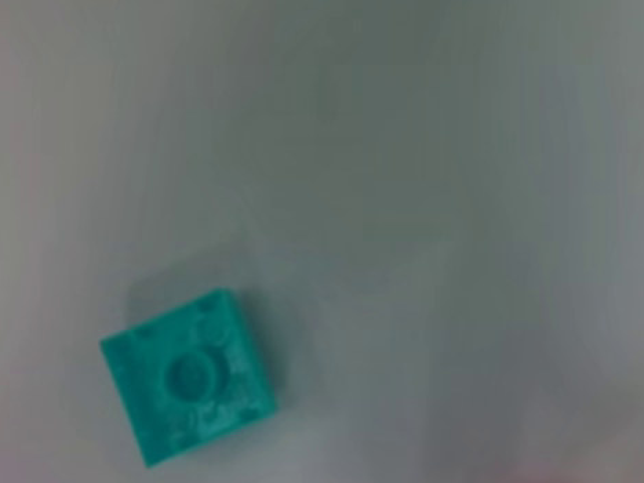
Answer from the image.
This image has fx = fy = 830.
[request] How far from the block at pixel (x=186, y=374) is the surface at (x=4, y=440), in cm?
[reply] Best guess: 5.2 cm.
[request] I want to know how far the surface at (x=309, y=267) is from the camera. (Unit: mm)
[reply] I'd say 207 mm.
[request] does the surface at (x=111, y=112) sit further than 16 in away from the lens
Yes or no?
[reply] No
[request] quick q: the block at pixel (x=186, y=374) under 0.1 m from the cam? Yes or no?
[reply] No
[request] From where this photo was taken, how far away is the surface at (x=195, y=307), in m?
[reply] Close to 0.202 m.
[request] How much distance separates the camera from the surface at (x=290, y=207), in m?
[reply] Depth: 0.209 m.
